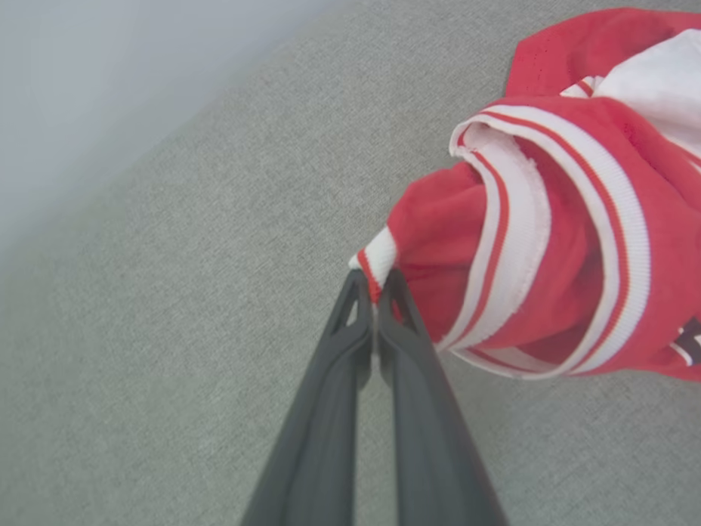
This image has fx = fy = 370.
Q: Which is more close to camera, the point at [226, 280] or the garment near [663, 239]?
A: the garment near [663, 239]
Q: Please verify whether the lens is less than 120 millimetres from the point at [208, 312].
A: nope
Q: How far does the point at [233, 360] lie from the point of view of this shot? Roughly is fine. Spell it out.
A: two hundred twenty-nine millimetres
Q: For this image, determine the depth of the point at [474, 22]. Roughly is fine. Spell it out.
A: two hundred fifty millimetres
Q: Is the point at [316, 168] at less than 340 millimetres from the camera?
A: yep
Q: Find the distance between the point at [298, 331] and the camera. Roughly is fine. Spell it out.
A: two hundred twenty-two millimetres
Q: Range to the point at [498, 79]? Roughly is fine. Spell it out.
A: two hundred thirty-one millimetres
